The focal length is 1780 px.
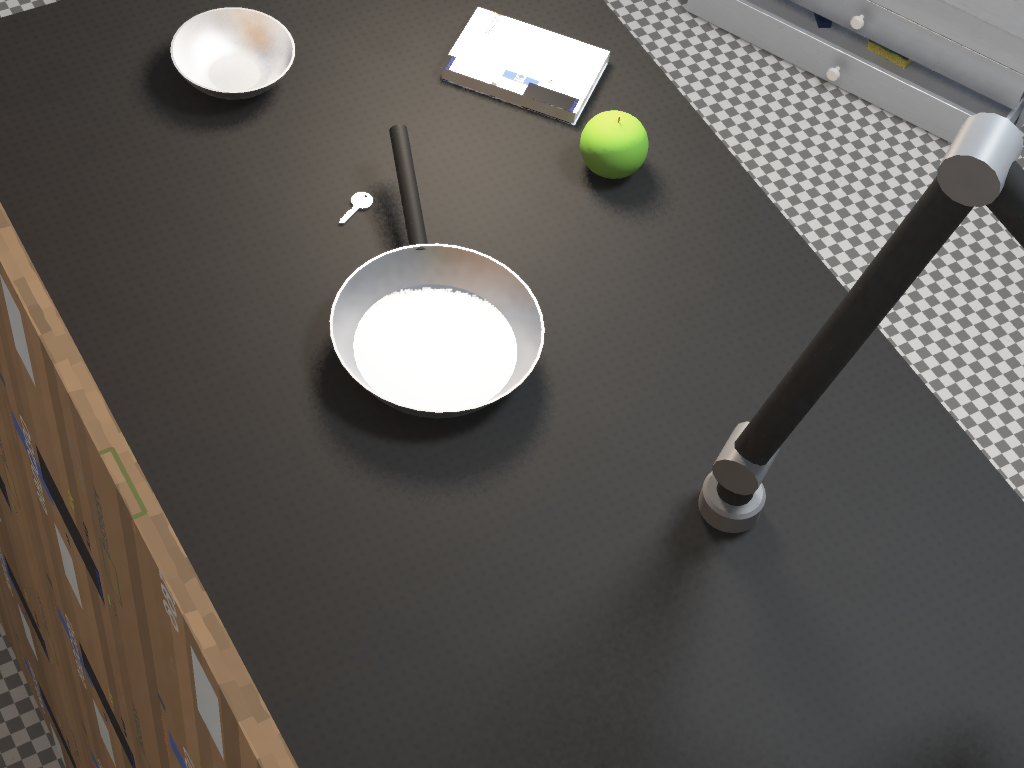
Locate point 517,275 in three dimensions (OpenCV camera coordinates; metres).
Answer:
(0.006, -0.124, 2.039)

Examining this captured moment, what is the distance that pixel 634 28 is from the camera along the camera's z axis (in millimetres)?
3737

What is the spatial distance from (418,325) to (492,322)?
8.6cm

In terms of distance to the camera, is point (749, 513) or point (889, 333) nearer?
point (749, 513)

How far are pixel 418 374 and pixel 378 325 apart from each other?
8.2 cm

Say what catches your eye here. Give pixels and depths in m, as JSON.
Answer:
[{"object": "pan", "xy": [434, 319], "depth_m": 2.043}, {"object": "book", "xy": [525, 65], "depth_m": 2.281}]

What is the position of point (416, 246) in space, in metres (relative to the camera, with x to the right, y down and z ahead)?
(-0.110, -0.159, 2.052)

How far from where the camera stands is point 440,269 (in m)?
2.067

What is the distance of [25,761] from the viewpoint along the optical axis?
2655mm

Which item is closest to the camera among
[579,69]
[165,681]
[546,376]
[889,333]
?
[165,681]

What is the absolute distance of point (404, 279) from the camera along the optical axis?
2.062 m

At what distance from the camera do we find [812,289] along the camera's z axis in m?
2.127

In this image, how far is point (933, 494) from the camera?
1.964 metres

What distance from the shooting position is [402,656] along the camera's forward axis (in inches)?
70.36

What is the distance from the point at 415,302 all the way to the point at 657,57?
5.856 ft

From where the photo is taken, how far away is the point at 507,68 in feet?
7.462

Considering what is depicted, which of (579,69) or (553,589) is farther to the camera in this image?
(579,69)

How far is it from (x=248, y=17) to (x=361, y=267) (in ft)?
1.452
